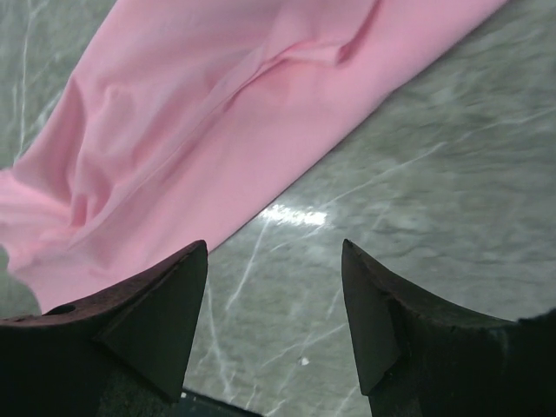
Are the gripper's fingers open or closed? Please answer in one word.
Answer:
Open
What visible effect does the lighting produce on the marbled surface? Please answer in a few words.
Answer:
A small, bright reflected glare
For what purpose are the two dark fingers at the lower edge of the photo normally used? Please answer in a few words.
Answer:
Grasping and holding objects
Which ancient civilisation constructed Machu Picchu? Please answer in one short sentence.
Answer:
Machu Picchu was constructed by the Inca civilisation.
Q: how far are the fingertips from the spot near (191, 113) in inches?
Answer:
6.8 inches.
